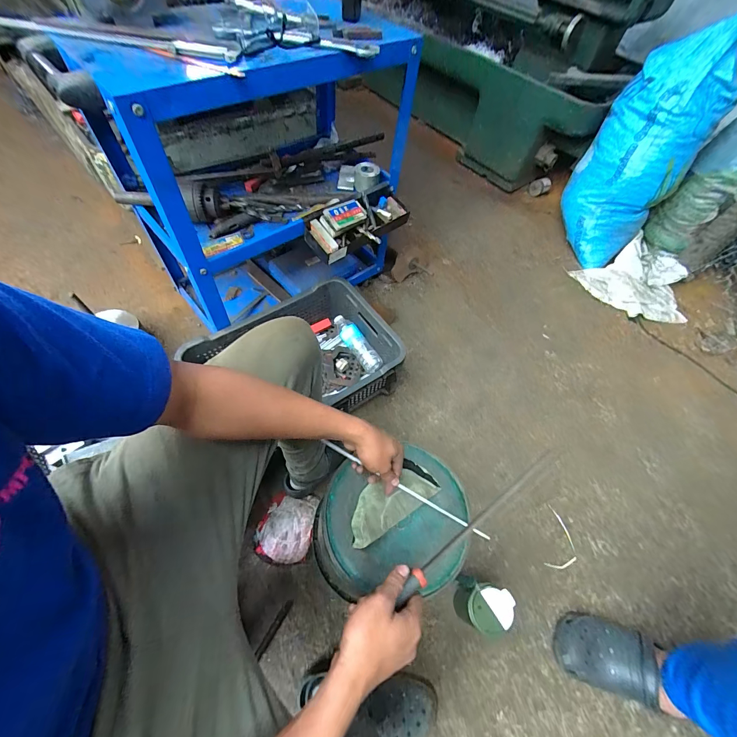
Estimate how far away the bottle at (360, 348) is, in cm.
103.0
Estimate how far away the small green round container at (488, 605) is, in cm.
70.9
